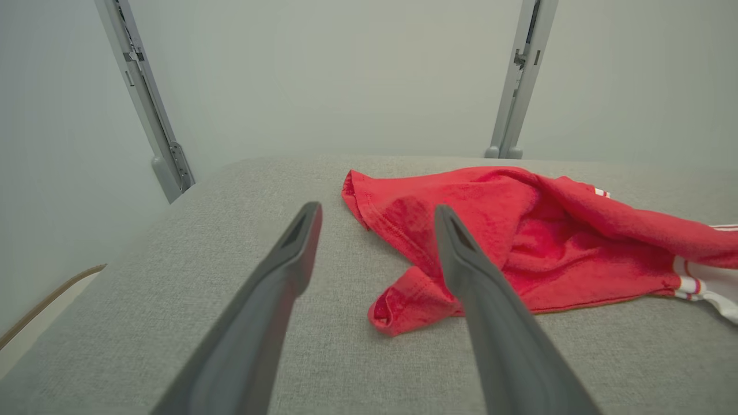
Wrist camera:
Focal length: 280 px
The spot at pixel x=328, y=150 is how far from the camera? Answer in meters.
Approximately 0.85 meters.
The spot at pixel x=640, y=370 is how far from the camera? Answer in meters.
Approximately 0.19 meters.
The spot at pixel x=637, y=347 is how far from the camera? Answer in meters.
Approximately 0.20 meters.
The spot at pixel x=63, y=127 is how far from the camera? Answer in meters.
Approximately 0.50 meters.
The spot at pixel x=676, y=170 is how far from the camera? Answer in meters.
Approximately 0.44 meters.
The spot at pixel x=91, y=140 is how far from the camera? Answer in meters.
Approximately 0.56 meters.
